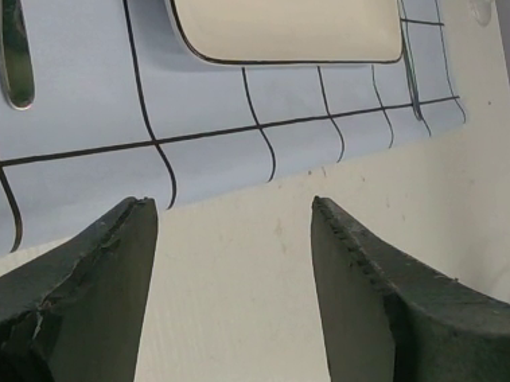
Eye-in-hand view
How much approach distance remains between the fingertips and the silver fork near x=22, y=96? 7.8 cm from the fingertips.
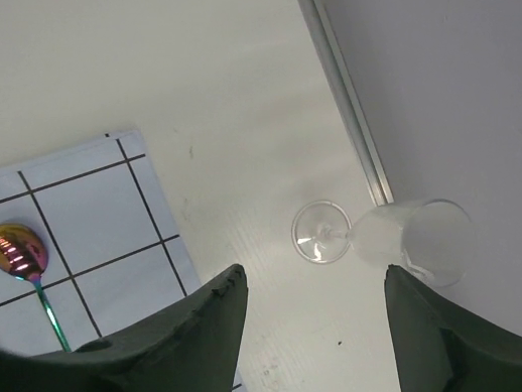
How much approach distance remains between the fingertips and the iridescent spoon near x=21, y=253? 10.4 cm from the fingertips.
